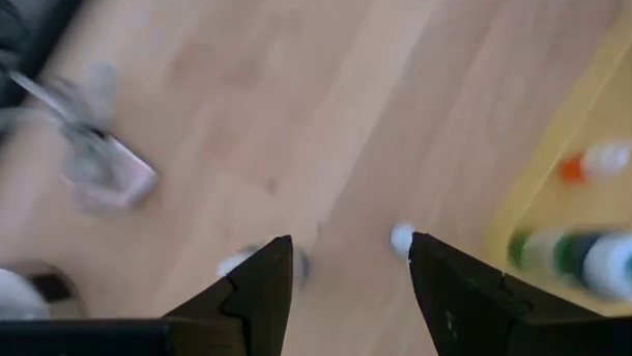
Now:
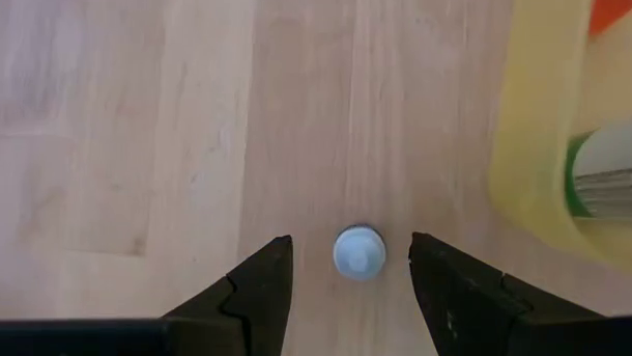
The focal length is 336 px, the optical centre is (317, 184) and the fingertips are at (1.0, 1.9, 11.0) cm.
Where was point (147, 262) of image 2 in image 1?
[274, 197]
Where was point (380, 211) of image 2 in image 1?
[420, 219]
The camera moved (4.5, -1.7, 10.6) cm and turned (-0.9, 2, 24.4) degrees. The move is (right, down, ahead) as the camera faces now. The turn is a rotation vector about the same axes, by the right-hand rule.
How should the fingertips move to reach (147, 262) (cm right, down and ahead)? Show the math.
Same point in image 1: (274, 197)
Lens distortion: small
With the camera's turn undone = (274, 197) rotated by (0.9, -2, -24.4) degrees = (271, 211)
Shift in x = 271 − 147 = 124 px
Pixels from centre = 271 − 317 = -46 px
Depth = (focal length × move right − pixels from centre × move ahead) / shift = (336 × 4.5 − (-46) × 10.6) / 124 = (1512 − (-487.6)) / 124 = 1999.6 / 124 = 16.1 cm
Right of the camera = (x − centre x) × depth / focal length = (147 − 317) × 16.1 / 336 = -8.1 cm
Down from the camera = (y − centre y) × depth / focal length = (262 − 184) × 16.1 / 336 = 3.7 cm
Offset = (right, down, depth) − fingertips = (-8.1, 3.7, 16.1) − (1.0, 1.9, 11.0) = (-9.1, 1.8, 5.1) cm
Between the fingers? no
